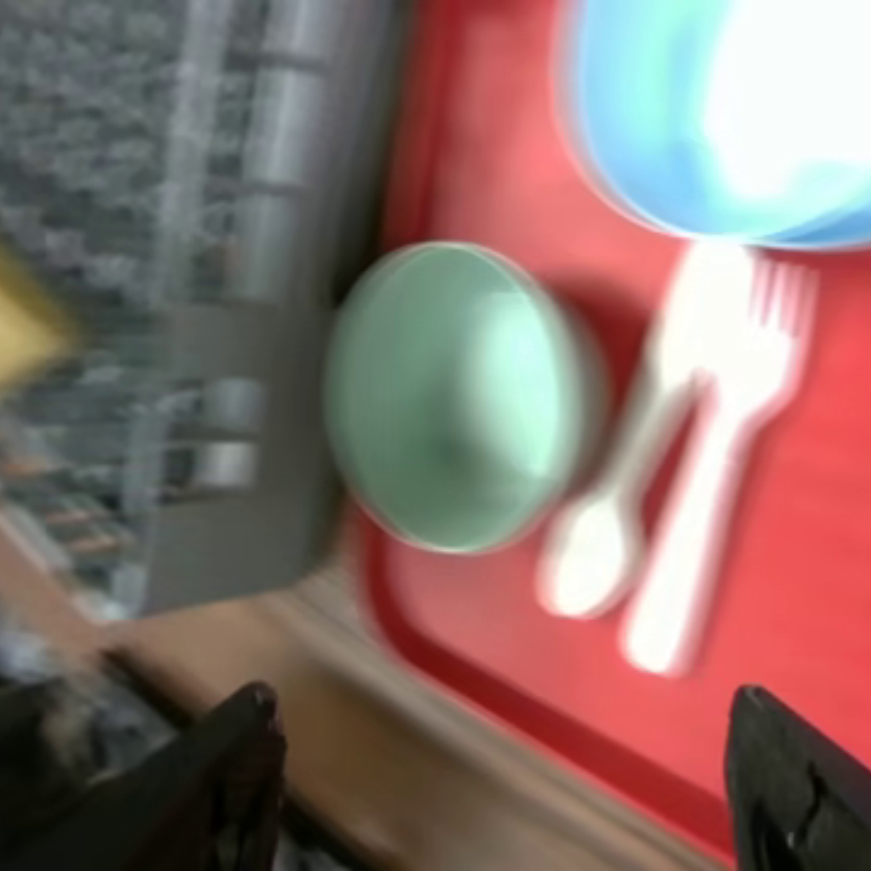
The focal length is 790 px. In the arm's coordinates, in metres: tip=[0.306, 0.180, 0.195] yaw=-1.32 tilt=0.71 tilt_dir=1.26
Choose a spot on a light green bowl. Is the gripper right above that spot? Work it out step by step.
Light green bowl: pixel (465, 385)
Going straight down, the gripper lands at: (867, 506)
Error right in the picture: about -0.169 m
Error up in the picture: about 0.038 m
Picture right, in the arm's axes = (cos(yaw), sin(yaw)) = (cos(-1.32), sin(-1.32)) = (0.248, -0.969)
Picture up, in the arm's axes = (-sin(yaw), cos(yaw)) = (0.969, 0.248)
Move = error right * picture right + error up * picture up = -0.169 * (0.248, -0.969) + 0.038 * (0.969, 0.248) = (-0.005, 0.173) m
Target = tip + move = (0.306, 0.180) + (-0.005, 0.173) = (0.301, 0.353) m
Distance to move = sqrt((-0.005)^2 + 0.173^2) = 0.173 m
Lined up (within 0.02 m)? 0.173 >= 0.02, so no
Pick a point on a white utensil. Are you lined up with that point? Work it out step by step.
White utensil: pixel (760, 339)
Going straight down, the gripper lands at: (867, 506)
Error right in the picture: about -0.035 m
Error up in the picture: about 0.054 m
Picture right, in the arm's axes = (cos(yaw), sin(yaw)) = (cos(-1.32), sin(-1.32)) = (0.248, -0.969)
Picture up, in the arm's axes = (-sin(yaw), cos(yaw)) = (0.969, 0.248)
Move = error right * picture right + error up * picture up = -0.035 * (0.248, -0.969) + 0.054 * (0.969, 0.248) = (0.044, 0.047) m
Target = tip + move = (0.306, 0.180) + (0.044, 0.047) = (0.350, 0.227) m
Distance to move = sqrt(0.044^2 + 0.047^2) = 0.064 m
Lined up (within 0.02 m)? 0.064 >= 0.02, so no
